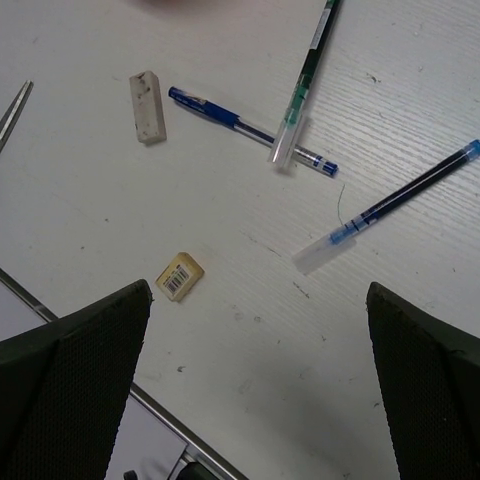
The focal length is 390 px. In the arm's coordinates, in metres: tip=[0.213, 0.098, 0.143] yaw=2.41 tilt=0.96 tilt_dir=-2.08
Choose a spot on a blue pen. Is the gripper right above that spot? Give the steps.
Blue pen: pixel (337, 240)
Spot straight below the gripper: (322, 277)
Error right in the image ≈ 0.011 m
Error up in the image ≈ 0.026 m
Image right, in the arm's axes = (cos(yaw), sin(yaw)) = (cos(2.41), sin(2.41)) = (-0.744, 0.668)
Image up, in the arm's axes = (-sin(yaw), cos(yaw)) = (-0.668, -0.744)
Move = error right × image right + error up × image up = 0.011 × (-0.744, 0.668) + 0.026 × (-0.668, -0.744) = (-0.026, -0.012) m
New position = tip + move = (0.213, 0.098) + (-0.026, -0.012) = (0.187, 0.086) m
Length of the move = √((-0.026)² + (-0.012)²) = 0.029 m
Lined up (within 0.02 m)? 0.029 ≥ 0.02, so no
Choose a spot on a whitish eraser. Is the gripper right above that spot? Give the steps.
Whitish eraser: pixel (144, 84)
Spot straight below the gripper: (322, 277)
Error right in the image ≈ -0.141 m
Error up in the image ≈ 0.151 m
Image right, in the arm's axes = (cos(yaw), sin(yaw)) = (cos(2.41), sin(2.41)) = (-0.744, 0.668)
Image up, in the arm's axes = (-sin(yaw), cos(yaw)) = (-0.668, -0.744)
Move = error right × image right + error up × image up = -0.141 × (-0.744, 0.668) + 0.151 × (-0.668, -0.744) = (0.004, -0.207) m
New position = tip + move = (0.213, 0.098) + (0.004, -0.207) = (0.217, -0.109) m
Length of the move = √(0.004² + (-0.207)²) = 0.207 m
Lined up (within 0.02 m)? 0.207 ≥ 0.02, so no
